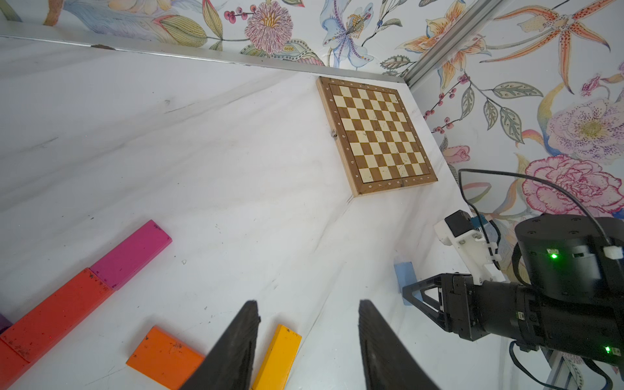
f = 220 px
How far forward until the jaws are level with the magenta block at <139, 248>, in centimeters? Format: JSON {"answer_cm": 10.6}
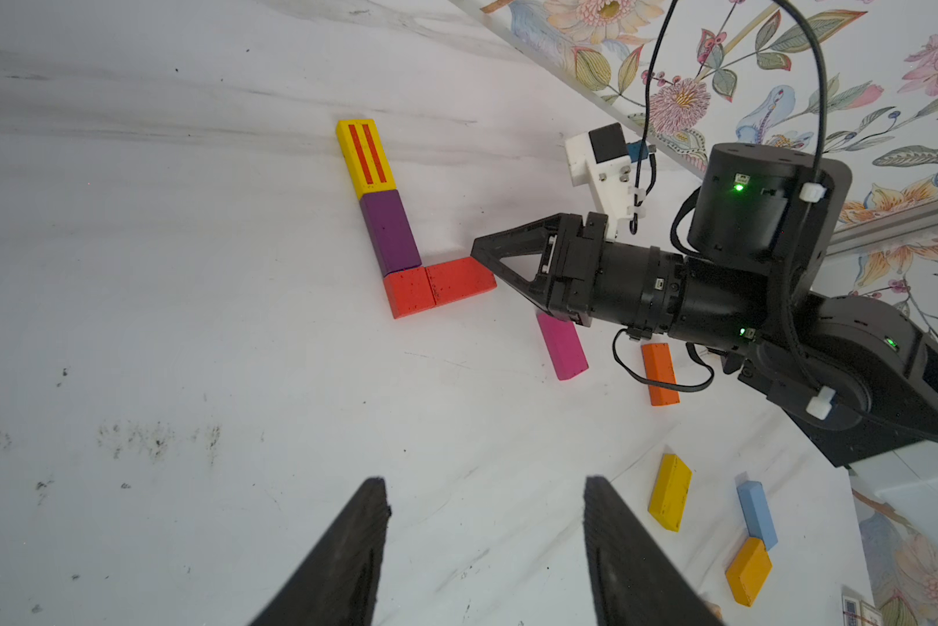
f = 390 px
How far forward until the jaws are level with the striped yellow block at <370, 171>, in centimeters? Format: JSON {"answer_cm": 23.9}
